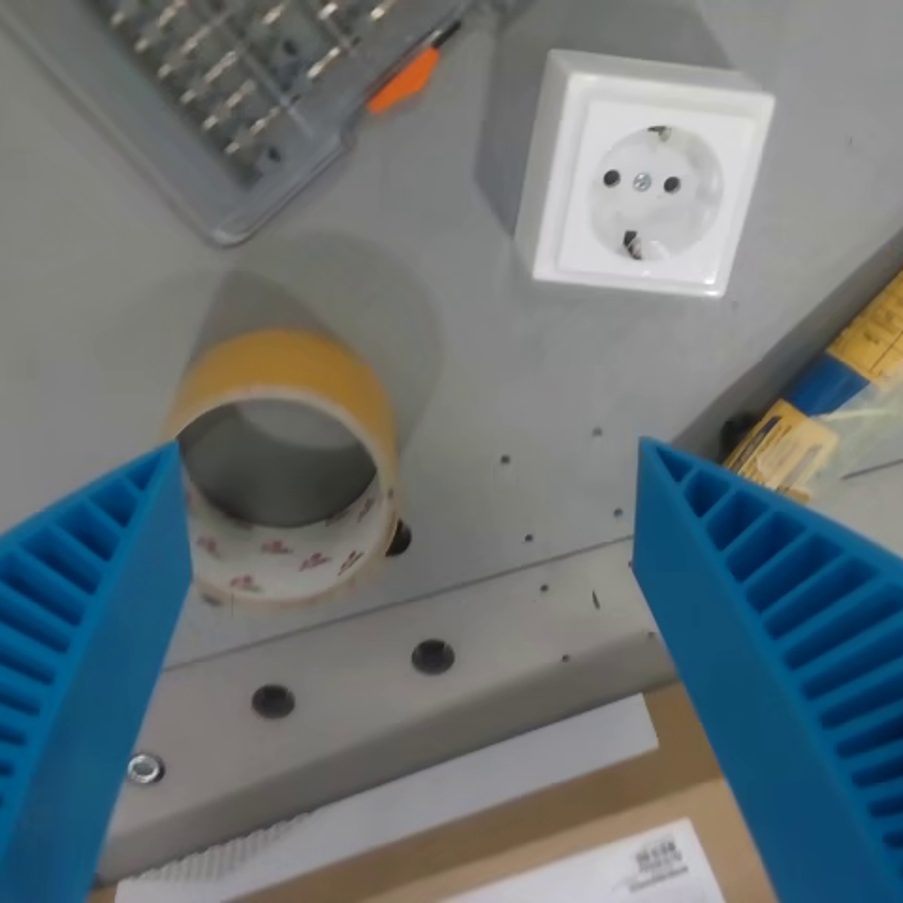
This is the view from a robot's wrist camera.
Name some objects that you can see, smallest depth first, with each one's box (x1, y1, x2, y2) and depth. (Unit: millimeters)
white power socket: [515, 51, 775, 297]; 352 mm
yellow tape roll: [167, 329, 397, 606]; 413 mm
cardboard box: [243, 685, 775, 903]; 434 mm
metal nut: [126, 752, 166, 786]; 495 mm

